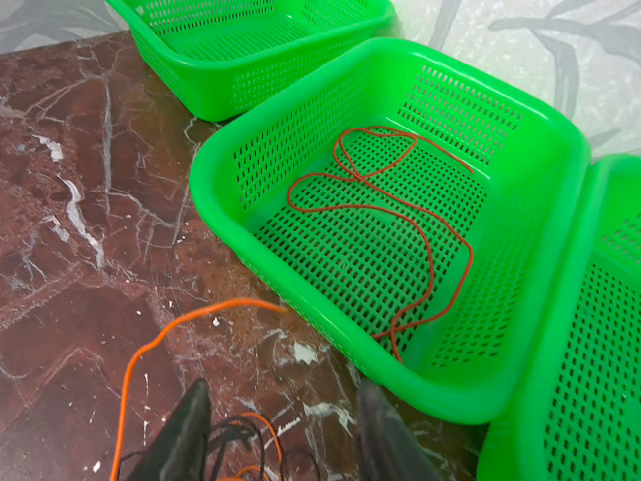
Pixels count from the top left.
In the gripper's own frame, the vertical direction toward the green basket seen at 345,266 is down.
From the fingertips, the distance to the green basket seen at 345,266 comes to 24.4 cm.
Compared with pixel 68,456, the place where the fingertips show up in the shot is higher.
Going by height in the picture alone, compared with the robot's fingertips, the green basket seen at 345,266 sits higher.
